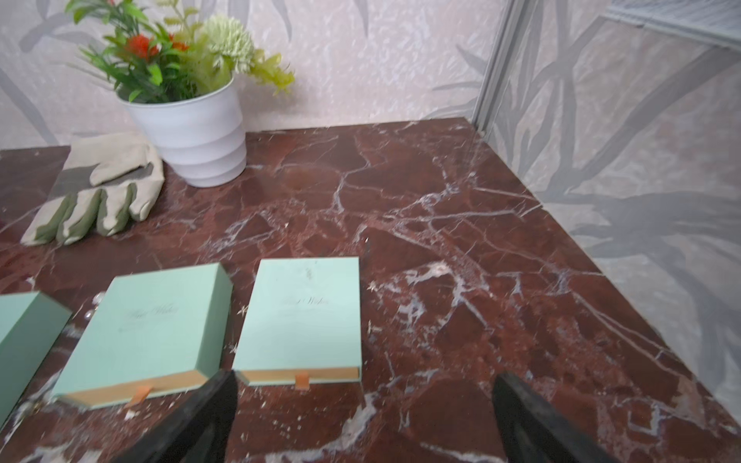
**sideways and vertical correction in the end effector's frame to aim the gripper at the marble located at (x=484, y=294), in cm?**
The alignment correction needed for the marble located at (x=484, y=294) in gripper coordinates is 12.3 cm right and 8.4 cm down.

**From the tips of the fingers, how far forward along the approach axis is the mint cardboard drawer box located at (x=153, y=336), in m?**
Around 0.080 m to go.

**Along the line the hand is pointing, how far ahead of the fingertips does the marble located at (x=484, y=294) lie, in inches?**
5.9 in in the pointing direction.

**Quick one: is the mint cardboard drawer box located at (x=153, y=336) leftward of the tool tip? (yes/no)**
Yes.

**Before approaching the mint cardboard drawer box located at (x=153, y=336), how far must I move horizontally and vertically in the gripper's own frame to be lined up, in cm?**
Move the gripper 16.0 cm left and 6.6 cm down.

